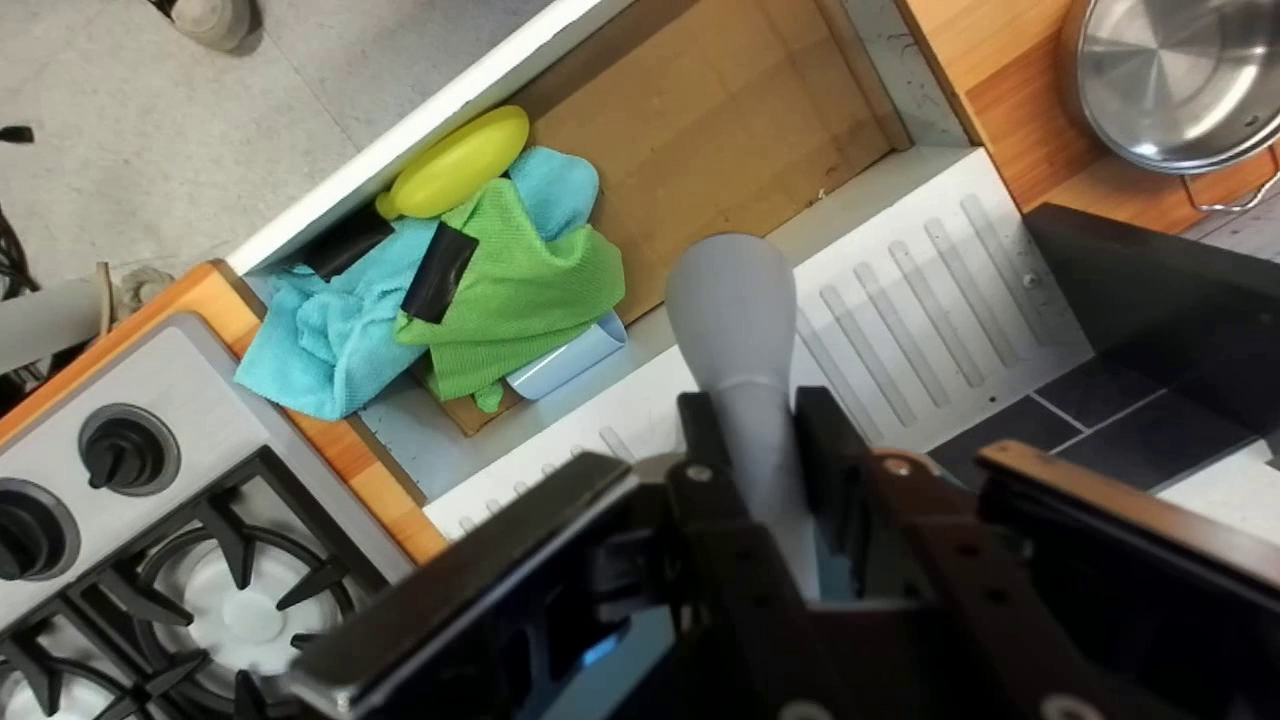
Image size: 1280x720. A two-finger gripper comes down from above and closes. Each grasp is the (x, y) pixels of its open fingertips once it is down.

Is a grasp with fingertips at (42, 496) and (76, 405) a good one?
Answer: No

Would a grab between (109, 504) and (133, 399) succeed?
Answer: Yes

